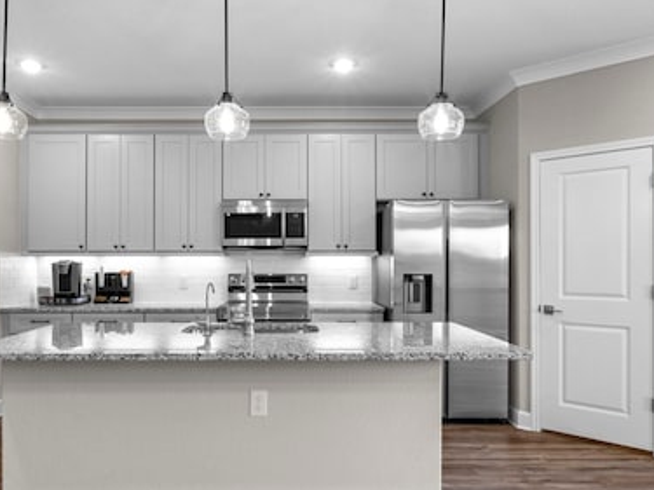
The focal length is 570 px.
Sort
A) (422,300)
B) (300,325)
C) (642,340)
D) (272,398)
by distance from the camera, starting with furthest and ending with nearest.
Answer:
(422,300), (642,340), (300,325), (272,398)

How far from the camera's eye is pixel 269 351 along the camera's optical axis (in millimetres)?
2322

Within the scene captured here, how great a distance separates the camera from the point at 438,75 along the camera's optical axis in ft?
14.3

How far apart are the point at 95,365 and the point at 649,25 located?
12.1 feet

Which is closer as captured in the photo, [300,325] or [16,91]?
[300,325]

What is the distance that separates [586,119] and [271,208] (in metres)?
2.52

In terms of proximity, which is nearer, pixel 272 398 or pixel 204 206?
pixel 272 398

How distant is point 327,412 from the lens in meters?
2.65

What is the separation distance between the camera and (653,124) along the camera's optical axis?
12.7ft

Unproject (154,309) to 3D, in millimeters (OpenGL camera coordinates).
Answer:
(-1455, -542, -4665)

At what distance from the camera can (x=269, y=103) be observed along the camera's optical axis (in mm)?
5070

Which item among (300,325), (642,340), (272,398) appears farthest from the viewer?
(642,340)

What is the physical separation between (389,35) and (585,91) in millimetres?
1523

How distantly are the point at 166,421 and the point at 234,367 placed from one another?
403 millimetres

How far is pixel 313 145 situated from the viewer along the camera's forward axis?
510cm

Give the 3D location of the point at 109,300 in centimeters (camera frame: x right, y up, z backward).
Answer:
(-196, -50, -496)

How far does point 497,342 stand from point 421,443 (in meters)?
0.60

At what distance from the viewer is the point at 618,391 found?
4.01 meters

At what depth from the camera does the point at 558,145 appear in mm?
4271

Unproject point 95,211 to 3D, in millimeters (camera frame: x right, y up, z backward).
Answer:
(-2066, 294, -4917)

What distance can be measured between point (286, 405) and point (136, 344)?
74cm

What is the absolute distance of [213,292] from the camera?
5009 mm

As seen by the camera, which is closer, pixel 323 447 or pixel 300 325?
pixel 323 447
